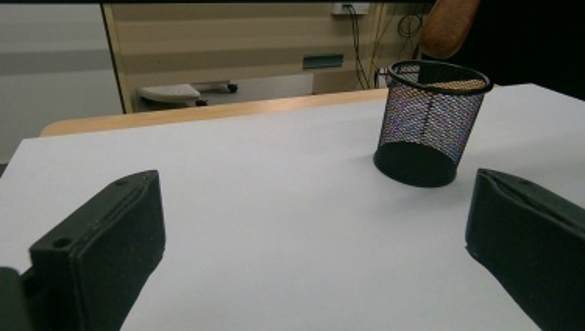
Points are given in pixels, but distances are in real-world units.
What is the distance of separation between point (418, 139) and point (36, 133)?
1432mm

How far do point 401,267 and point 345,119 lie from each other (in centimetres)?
25.4

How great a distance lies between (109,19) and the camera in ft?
3.888

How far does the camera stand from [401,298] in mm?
218

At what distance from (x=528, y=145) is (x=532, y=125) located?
2.91 inches

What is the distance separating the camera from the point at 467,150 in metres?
0.400

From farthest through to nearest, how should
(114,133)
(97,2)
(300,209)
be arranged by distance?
(97,2)
(114,133)
(300,209)

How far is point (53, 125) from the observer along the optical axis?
1.448 feet

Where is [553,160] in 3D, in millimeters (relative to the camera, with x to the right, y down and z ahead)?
(293, -6, 391)

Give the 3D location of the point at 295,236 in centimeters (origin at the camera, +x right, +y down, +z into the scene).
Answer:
(0.2, 5.5, 26.2)

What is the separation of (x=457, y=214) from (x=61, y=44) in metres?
1.350

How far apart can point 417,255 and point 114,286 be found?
0.227 metres

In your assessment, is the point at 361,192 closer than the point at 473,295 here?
No

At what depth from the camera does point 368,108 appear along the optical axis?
1.622 ft

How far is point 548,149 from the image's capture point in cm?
41.3

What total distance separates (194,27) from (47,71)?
1.797ft

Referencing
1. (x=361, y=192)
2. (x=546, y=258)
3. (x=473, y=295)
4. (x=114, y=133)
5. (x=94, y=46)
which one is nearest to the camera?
(x=546, y=258)

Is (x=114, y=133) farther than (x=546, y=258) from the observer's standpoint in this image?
Yes

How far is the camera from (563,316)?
0.231ft

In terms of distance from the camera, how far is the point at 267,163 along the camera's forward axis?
0.350m

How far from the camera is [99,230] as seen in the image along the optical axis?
0.209ft

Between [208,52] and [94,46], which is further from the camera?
[208,52]

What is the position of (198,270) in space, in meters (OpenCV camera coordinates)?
(-0.063, 0.071, 0.226)
